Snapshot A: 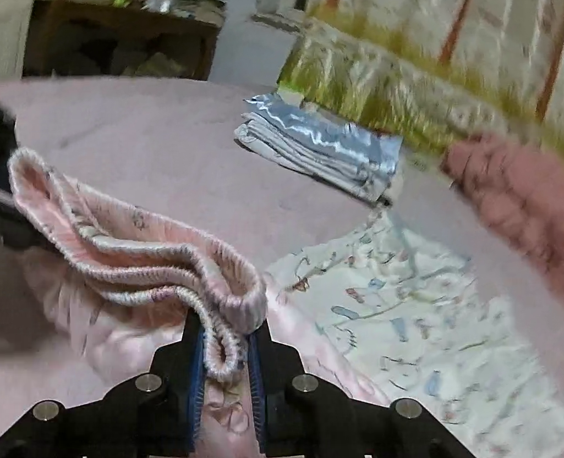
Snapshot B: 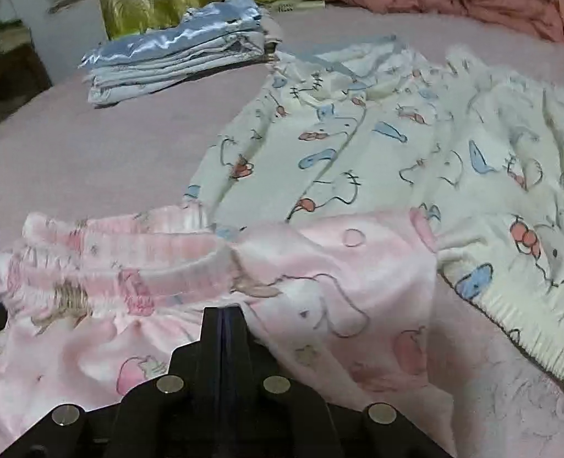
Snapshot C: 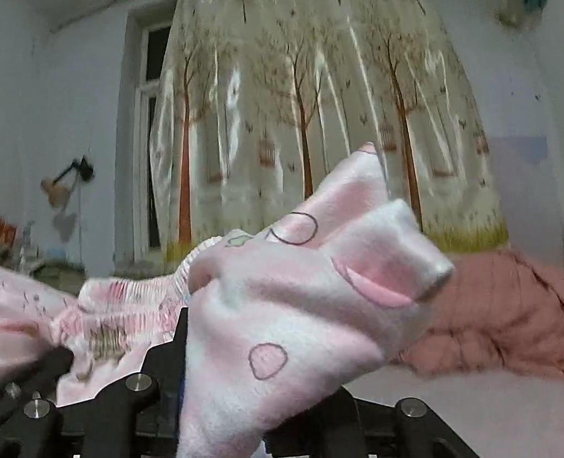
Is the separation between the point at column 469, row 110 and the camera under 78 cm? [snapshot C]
no
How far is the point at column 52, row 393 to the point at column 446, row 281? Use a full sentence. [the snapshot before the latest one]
The segment joining the point at column 52, row 393 and the point at column 446, row 281 has a length of 16.7 cm.
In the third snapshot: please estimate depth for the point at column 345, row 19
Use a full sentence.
The scene depth at the point at column 345, row 19 is 129.8 cm.
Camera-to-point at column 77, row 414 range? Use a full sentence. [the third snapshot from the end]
From where the picture was taken, the point at column 77, row 414 is about 5.8 cm away.
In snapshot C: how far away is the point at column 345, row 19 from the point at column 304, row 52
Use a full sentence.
The point at column 304, row 52 and the point at column 345, row 19 are 26.3 cm apart.
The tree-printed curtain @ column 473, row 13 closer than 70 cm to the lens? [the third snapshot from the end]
no
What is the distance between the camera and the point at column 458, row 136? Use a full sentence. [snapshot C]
The depth of the point at column 458, row 136 is 130.8 cm.
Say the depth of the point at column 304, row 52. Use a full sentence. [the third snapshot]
The point at column 304, row 52 has a depth from the camera of 144.4 cm.
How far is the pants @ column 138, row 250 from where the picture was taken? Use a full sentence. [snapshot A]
The camera is separated from the pants @ column 138, row 250 by 12.2 cm.
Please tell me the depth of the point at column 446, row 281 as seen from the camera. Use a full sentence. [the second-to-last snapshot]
Along the camera's viewing axis, the point at column 446, row 281 is 13.4 cm out.
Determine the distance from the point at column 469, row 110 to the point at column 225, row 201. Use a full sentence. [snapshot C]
In the real scene, the point at column 469, row 110 and the point at column 225, row 201 are separated by 116.9 cm, point to point.
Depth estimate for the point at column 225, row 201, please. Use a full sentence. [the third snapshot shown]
The point at column 225, row 201 lies at roughly 126.2 cm from the camera.
